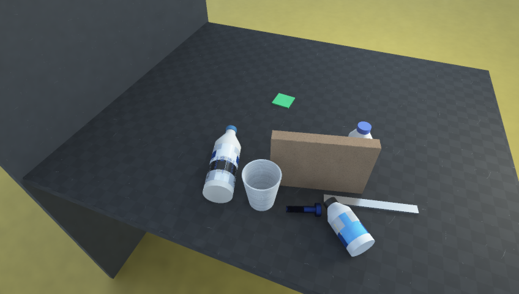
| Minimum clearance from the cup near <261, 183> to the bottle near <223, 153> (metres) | 0.03 meters |
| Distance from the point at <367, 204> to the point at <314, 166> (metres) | 0.15 meters |
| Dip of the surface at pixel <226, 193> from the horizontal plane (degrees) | 90° |
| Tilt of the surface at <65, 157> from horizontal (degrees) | 0° |
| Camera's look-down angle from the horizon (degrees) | 46° |
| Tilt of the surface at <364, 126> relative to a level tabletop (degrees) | 1° |
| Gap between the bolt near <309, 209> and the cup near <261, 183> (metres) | 0.03 meters |
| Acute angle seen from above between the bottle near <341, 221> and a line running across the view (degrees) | 66° |
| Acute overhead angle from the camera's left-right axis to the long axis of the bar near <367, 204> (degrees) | 8° |
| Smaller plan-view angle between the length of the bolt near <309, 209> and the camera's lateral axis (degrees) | 1° |
